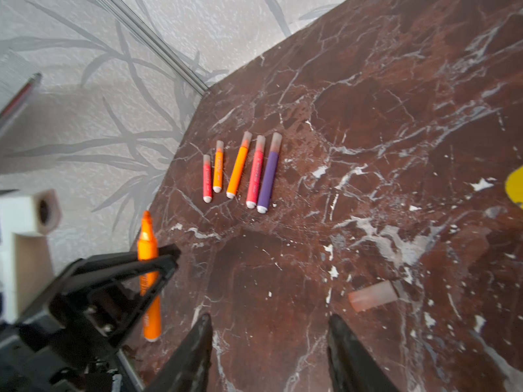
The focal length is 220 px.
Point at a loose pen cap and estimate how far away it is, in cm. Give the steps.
Pixel: (372, 296)
Endpoints: (350, 304), (394, 289)
Span in the image = √((394 − 350)² + (304 − 289)²) = 46 px
True span ≈ 3.7 cm
Depth = focal length × true span ÷ span in the image = 220 × 3.7 ÷ 46 = 17.7 cm
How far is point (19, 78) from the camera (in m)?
0.438
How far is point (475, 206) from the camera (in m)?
0.177
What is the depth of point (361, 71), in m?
0.323
